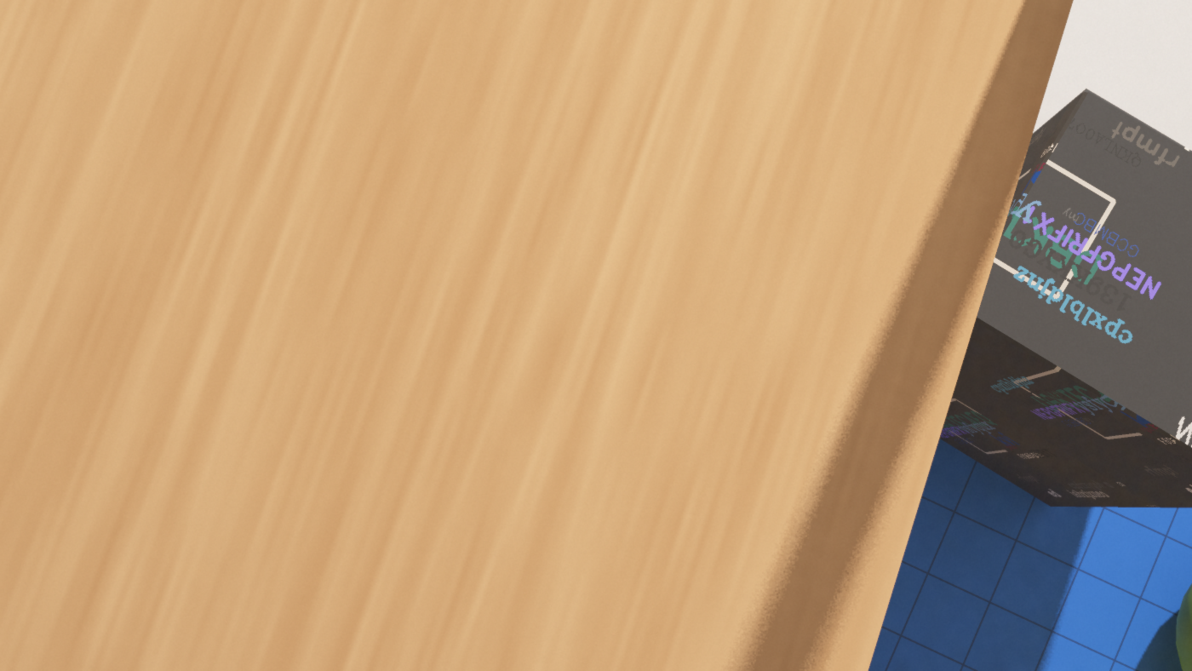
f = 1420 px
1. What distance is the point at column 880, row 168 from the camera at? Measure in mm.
220 millimeters
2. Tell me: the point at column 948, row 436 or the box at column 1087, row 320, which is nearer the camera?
the box at column 1087, row 320
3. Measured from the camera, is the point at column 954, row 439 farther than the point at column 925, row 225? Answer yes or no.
yes
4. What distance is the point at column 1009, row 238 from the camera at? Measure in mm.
321 millimeters
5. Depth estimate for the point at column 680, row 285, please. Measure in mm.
218 millimeters
